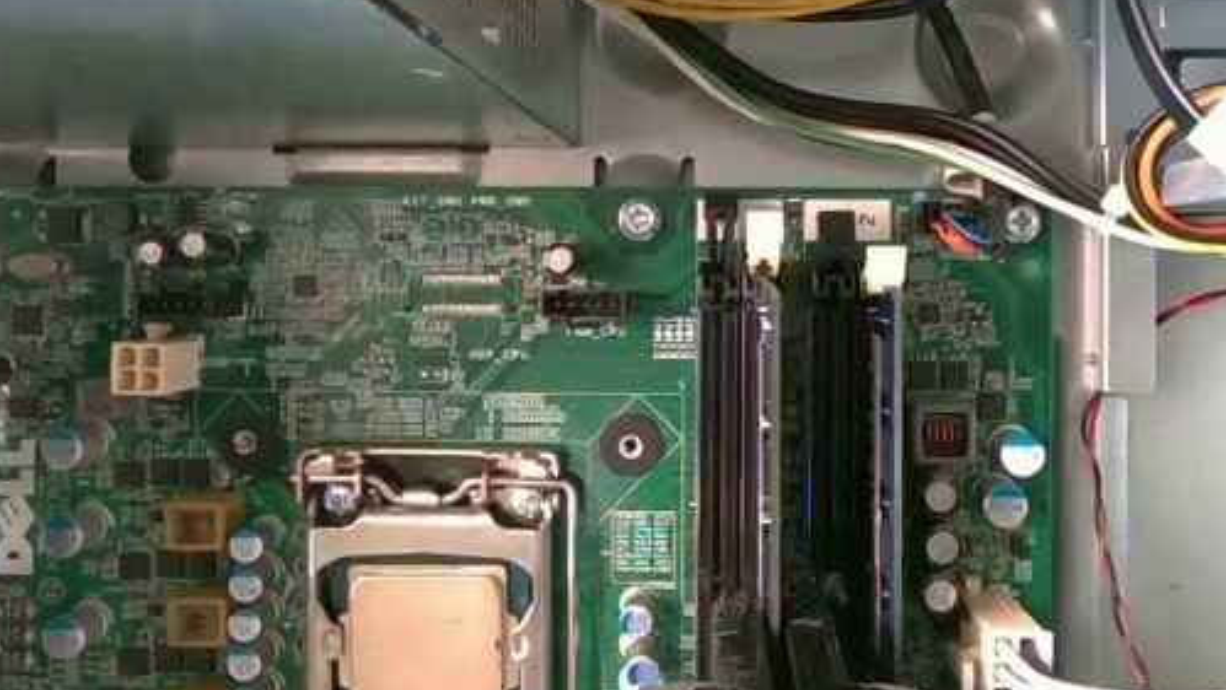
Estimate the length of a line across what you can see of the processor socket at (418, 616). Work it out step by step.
Real span ≈ 5.0 cm
Edges: (307, 620), (575, 611)
Apparent span = √((575 - 307)² + (620 - 611)²) = 268 px
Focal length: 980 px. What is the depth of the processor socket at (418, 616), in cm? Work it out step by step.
Depth = focal length × real span / apparent span = 980 × 5.0 / 268 = 18.3 cm
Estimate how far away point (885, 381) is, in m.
0.169
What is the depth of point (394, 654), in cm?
18.1
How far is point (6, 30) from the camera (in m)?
0.099
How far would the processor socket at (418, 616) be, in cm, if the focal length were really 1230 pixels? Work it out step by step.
Depth = focal length × real span / apparent span = 1230 × 5.0 / 268 = 22.9 cm
